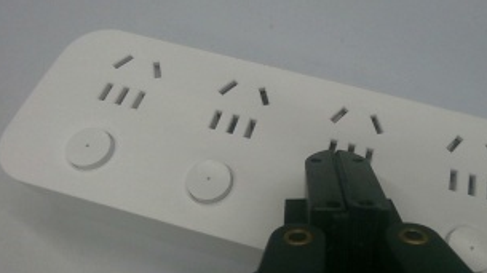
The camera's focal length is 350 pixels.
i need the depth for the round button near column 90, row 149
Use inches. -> around 4.4 inches
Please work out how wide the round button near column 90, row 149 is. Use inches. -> around 0.6 inches
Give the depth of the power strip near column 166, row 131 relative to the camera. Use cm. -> around 11.7 centimetres
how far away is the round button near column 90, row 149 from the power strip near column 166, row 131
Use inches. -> around 1.0 inches
